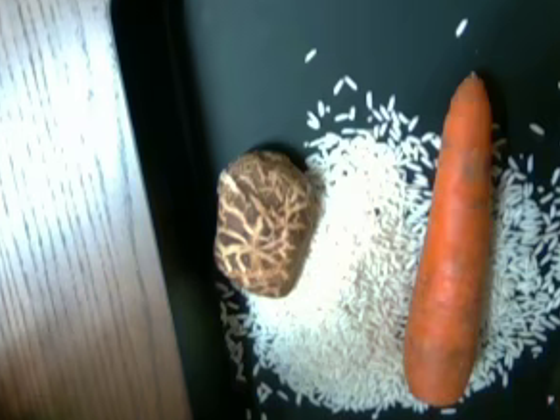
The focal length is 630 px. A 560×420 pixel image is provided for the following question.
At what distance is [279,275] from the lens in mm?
261

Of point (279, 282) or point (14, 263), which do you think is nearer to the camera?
point (279, 282)

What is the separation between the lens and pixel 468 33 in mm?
243

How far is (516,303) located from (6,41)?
0.254m

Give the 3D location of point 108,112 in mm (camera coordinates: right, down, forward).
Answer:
(-77, -44, 276)

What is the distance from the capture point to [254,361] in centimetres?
30.3

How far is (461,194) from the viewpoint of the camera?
24.4 centimetres

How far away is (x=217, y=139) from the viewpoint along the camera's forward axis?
269 millimetres

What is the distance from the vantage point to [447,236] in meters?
0.250

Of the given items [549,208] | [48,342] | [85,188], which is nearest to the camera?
[549,208]

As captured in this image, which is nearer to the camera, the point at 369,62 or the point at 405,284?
the point at 369,62

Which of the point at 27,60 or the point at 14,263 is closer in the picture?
the point at 27,60

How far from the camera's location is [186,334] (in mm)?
272

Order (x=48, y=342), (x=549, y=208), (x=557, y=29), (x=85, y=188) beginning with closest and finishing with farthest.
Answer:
1. (x=557, y=29)
2. (x=549, y=208)
3. (x=85, y=188)
4. (x=48, y=342)

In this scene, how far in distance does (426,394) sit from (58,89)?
207 millimetres

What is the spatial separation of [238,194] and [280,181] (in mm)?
18

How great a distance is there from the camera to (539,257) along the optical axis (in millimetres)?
270

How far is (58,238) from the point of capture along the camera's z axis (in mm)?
299

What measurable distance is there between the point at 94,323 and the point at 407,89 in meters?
0.188

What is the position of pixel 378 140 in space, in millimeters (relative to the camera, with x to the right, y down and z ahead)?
(41, -29, 259)

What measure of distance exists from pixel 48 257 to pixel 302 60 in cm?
15.7

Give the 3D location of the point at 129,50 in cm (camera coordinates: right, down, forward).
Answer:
(-5.8, -6.1, 23.3)

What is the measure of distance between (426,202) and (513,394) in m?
0.102
